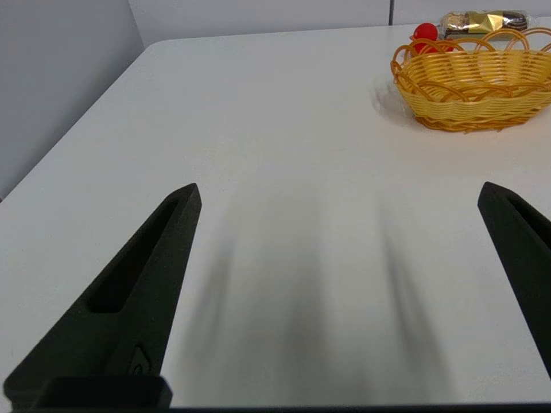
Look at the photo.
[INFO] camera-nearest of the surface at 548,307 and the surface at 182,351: surface at 548,307
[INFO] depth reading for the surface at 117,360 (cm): 7.0
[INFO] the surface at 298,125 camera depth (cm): 35.5
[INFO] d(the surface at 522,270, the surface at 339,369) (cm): 11.1
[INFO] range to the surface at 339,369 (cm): 17.4
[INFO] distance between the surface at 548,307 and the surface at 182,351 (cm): 16.9
